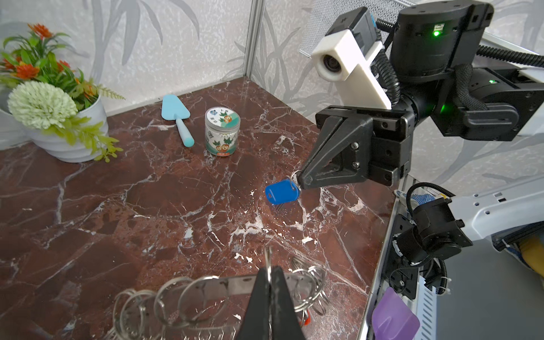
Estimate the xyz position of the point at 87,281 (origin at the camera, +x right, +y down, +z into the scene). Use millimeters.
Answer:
(-272, 155, 283)

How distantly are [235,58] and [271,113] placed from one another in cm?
28.8

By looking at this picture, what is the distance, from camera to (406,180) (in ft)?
2.137

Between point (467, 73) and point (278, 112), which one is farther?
point (278, 112)

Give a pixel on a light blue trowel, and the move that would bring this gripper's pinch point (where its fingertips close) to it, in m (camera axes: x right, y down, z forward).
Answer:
[176,113], offset (-0.266, -0.198, 0.445)

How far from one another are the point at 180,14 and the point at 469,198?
78.2 cm

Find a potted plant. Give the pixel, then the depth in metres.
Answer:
(59, 117), 0.281 metres

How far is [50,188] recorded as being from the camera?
346mm

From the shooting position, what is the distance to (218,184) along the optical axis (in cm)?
44.7

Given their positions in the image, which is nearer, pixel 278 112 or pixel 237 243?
pixel 237 243

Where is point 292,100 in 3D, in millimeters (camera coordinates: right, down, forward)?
(91, -273, 814)

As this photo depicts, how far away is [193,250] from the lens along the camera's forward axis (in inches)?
13.60

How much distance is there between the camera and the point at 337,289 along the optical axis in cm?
36.9

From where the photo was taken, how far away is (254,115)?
0.656 metres

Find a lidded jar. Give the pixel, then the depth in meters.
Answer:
(221, 131), 0.447 meters

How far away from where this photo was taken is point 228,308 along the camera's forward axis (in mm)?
306

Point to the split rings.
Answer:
(200, 297)

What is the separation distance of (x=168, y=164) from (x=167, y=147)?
0.172 feet

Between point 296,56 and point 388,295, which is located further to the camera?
point 296,56

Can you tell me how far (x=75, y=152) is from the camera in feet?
1.203

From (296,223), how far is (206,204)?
20.2 cm
